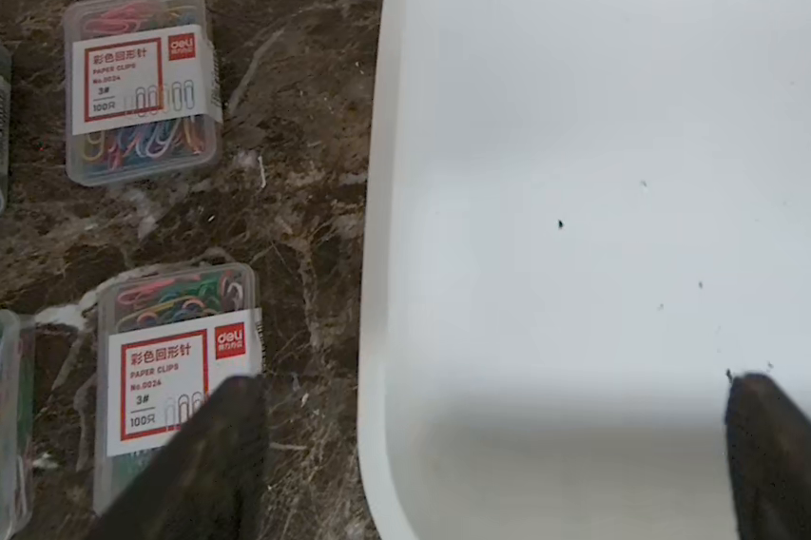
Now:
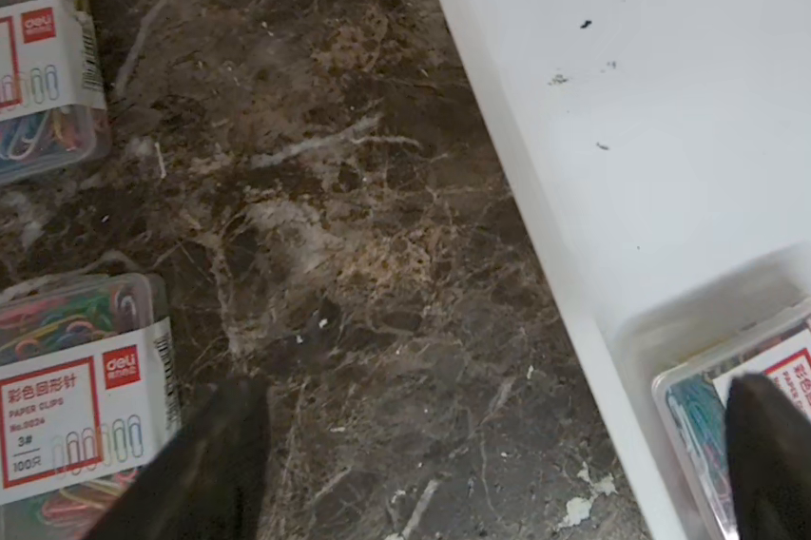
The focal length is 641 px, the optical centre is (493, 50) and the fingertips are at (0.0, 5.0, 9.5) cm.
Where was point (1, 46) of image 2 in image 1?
[150, 61]
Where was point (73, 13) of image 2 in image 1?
[206, 40]
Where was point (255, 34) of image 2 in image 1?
[348, 71]
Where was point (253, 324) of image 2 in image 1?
[332, 321]
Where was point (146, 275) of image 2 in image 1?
[248, 267]
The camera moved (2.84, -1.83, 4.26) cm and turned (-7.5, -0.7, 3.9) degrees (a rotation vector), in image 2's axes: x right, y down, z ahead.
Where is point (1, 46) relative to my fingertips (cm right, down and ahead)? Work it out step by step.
Same point in image 1: (150, 61)
Lens distortion: small
With the camera's turn undone = (150, 61) rotated by (7.5, 0.7, -3.9) degrees = (157, 0)
Disparity in x = 157 - 1 = 156 px
Pixels from centre = 157 - 493 = -336 px
Depth = (focal length * move right - pixels from centre * move ahead) / disparity = (641 * 2.84 - (-336) * 4.26) / 156 = (1820.44 - (-1431.36)) / 156 = 3251.8 / 156 = 20.8 cm
Right of the camera = (x - centre x) * depth / focal length = (1 - 493) * 20.8 / 641 = -16.0 cm
Down from the camera = (y - centre y) * depth / focal length = (46 - 50) * 20.8 / 641 = -0.1 cm
From the fingertips = (right, down, depth) - fingertips = (-16.0, -0.1, 20.8) - (0.0, 5.0, 9.5) = (-16.0, -5.1, 11.3) cm
Between the fingers? no
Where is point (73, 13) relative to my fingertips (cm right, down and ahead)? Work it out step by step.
Same point in image 1: (206, 40)
Lens distortion: small
With the camera's turn undone = (206, 40) rotated by (7.5, 0.7, -3.9) degrees = (210, -25)
Disparity in x = 210 - 73 = 137 px
Pixels from centre = 210 - 493 = -283 px
Depth = (focal length * move right - pixels from centre * move ahead) / disparity = (641 * 2.84 - (-283) * 4.26) / 137 = (1820.44 - (-1205.58)) / 137 = 3026.02 / 137 = 22.1 cm
Right of the camera = (x - centre x) * depth / focal length = (73 - 493) * 22.1 / 641 = -14.5 cm
Down from the camera = (y - centre y) * depth / focal length = (13 - 50) * 22.1 / 641 = -1.3 cm
From the fingertips = (right, down, depth) - fingertips = (-14.5, -1.3, 22.1) - (0.0, 5.0, 9.5) = (-14.5, -6.3, 12.6) cm
Between the fingers? no
